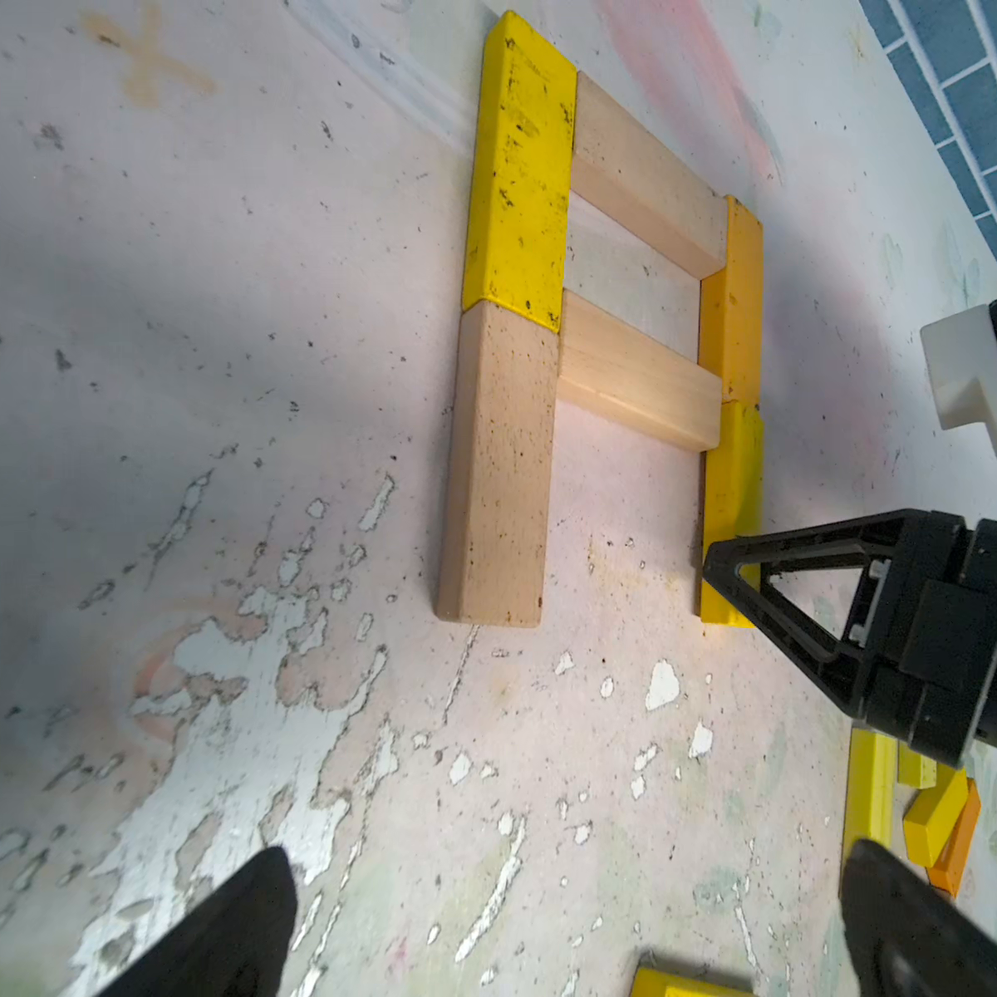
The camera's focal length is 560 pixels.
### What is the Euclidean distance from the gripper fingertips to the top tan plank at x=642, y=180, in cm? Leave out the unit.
21.5

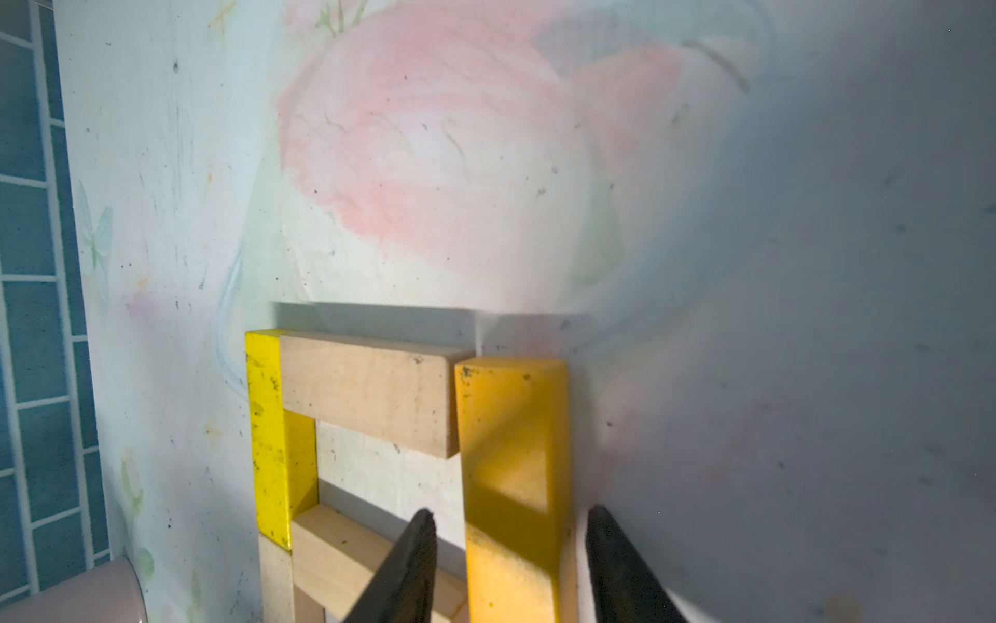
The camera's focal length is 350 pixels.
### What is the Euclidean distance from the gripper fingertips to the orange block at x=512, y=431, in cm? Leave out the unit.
2.6

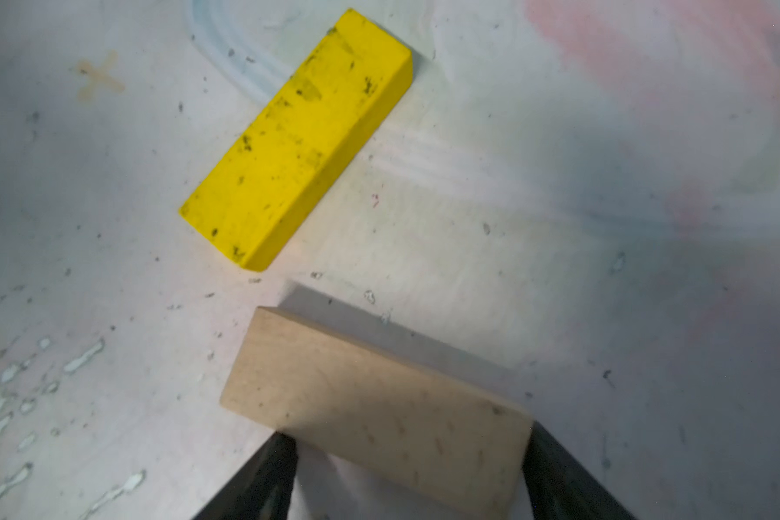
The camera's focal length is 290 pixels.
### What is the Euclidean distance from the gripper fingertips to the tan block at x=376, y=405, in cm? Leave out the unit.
1.9

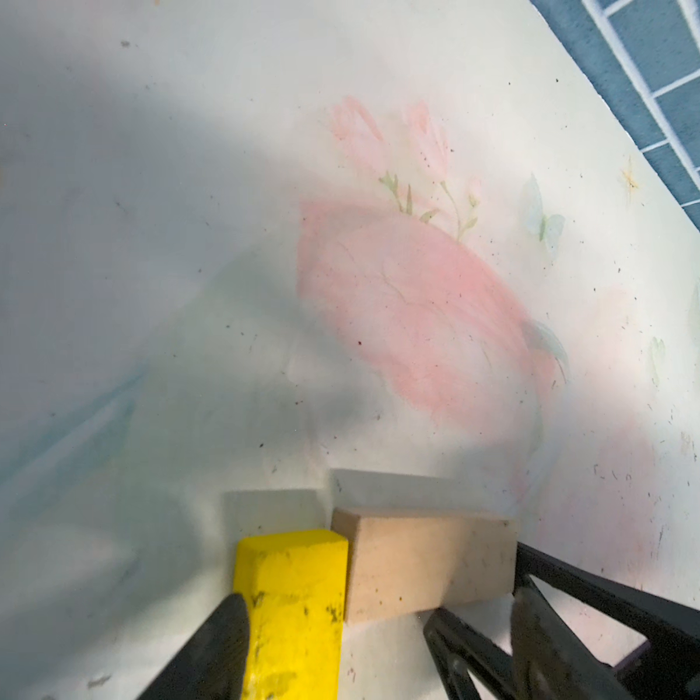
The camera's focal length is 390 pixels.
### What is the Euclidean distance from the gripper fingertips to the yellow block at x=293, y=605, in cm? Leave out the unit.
2.9

